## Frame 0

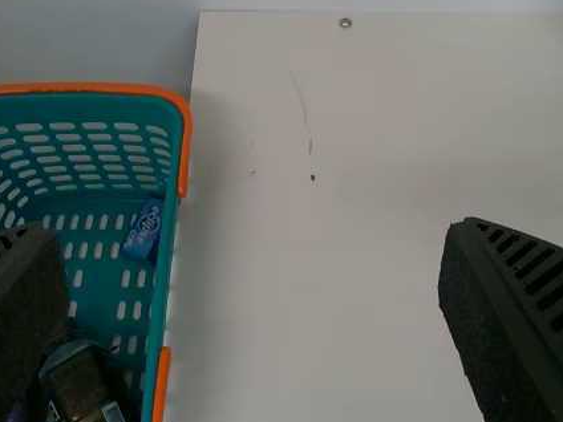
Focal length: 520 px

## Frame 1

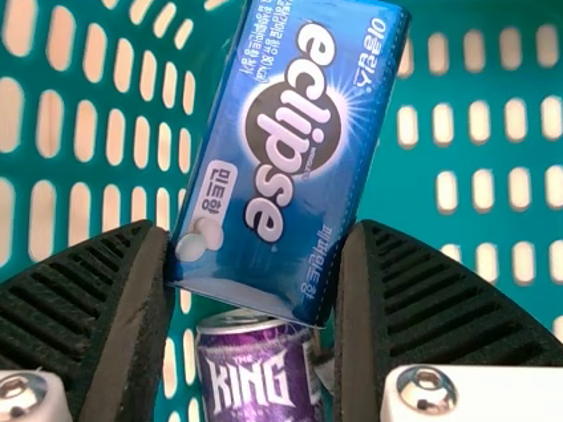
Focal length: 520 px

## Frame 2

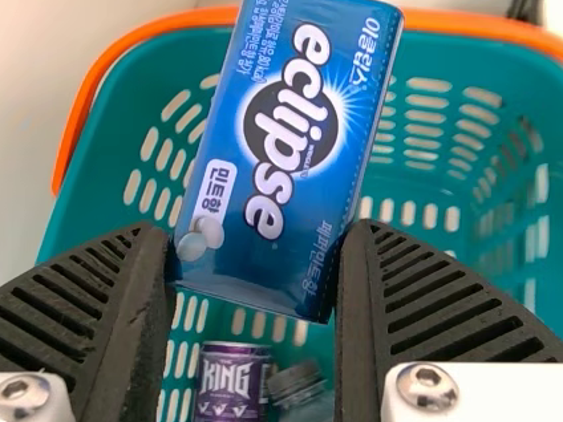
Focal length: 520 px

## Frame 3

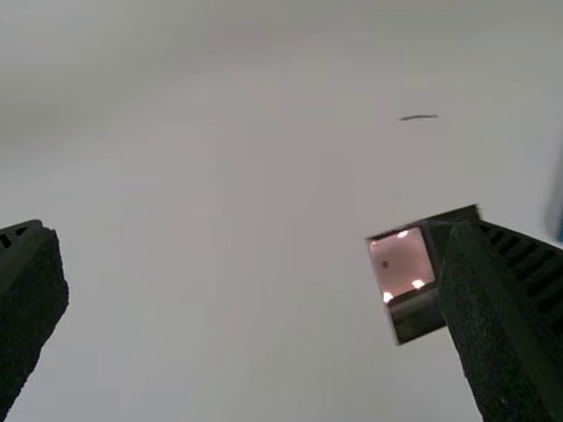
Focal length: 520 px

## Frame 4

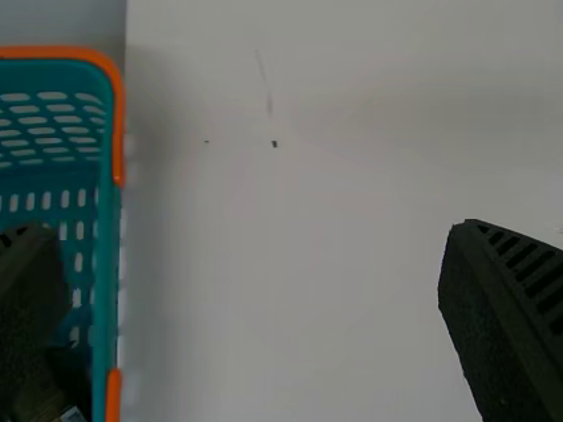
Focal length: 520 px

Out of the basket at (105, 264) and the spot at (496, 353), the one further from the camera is the basket at (105, 264).
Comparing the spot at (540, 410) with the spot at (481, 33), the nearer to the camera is the spot at (540, 410).
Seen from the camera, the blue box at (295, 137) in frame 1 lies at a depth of 117 mm.
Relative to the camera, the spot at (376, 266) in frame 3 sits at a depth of 278 mm.
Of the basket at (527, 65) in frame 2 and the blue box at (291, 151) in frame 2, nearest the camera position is the blue box.
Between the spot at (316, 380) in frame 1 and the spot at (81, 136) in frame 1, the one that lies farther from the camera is the spot at (316, 380) in frame 1.
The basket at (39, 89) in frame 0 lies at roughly 505 mm from the camera.
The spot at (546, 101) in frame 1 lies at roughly 258 mm from the camera.
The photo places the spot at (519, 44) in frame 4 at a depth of 467 mm.
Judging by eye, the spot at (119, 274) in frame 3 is 250 mm from the camera.
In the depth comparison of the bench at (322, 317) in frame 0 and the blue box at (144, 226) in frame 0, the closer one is the bench.
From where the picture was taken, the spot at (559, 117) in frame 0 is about 528 mm away.
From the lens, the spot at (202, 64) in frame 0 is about 569 mm away.
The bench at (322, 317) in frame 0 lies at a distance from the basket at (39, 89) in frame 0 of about 349 mm.
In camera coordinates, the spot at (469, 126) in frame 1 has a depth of 265 mm.
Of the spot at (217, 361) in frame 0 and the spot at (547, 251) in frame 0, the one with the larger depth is the spot at (217, 361) in frame 0.
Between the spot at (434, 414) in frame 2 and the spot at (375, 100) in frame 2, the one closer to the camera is the spot at (434, 414) in frame 2.
